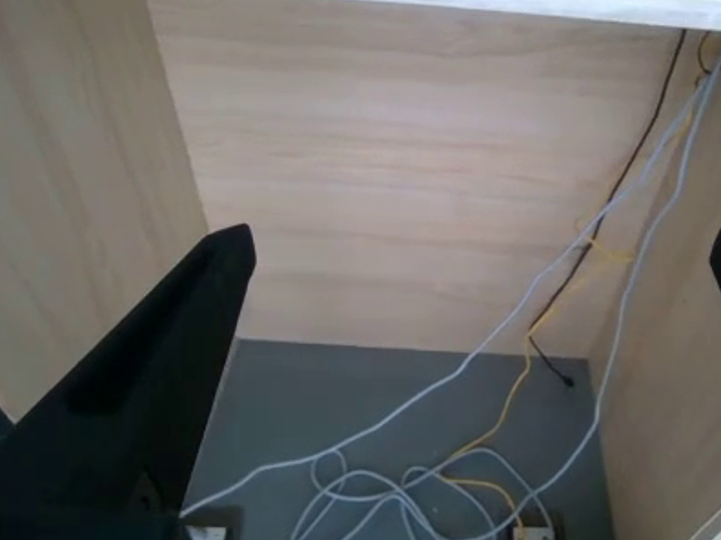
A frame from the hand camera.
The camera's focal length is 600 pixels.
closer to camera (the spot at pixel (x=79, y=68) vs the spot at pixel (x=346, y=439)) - The spot at pixel (x=79, y=68).
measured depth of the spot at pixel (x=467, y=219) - 105 cm.
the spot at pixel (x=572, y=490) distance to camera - 111 cm.
